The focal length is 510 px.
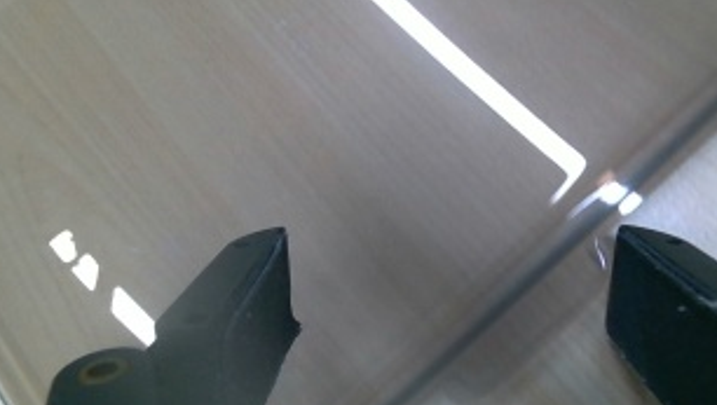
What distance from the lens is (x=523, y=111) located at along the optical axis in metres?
0.113

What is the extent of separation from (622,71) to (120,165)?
12.9 centimetres

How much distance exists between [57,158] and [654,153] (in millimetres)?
155

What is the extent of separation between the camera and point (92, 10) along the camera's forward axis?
0.156m

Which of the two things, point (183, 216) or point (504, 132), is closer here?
point (504, 132)

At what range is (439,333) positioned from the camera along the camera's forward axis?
0.112 metres

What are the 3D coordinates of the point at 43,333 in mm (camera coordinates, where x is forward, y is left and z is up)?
(144, 85, -36)

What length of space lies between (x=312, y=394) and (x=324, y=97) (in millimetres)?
72

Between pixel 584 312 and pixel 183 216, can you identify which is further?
pixel 183 216

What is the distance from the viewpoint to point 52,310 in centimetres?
14.4

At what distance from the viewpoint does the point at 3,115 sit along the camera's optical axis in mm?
160

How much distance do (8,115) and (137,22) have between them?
4.9cm

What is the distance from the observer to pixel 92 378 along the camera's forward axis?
6.2 cm

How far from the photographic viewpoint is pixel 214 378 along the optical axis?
6.5 cm

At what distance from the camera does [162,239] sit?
0.450 feet

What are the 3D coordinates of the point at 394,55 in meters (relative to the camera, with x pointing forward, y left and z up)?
(0.125, -0.009, 0.036)

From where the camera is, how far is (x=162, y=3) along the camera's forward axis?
0.148 m

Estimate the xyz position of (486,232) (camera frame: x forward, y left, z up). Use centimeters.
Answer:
(11.2, -2.9, -0.7)

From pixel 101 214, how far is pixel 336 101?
72mm

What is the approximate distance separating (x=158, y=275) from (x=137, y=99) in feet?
0.160

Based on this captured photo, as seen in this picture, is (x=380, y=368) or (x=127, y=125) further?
(x=127, y=125)
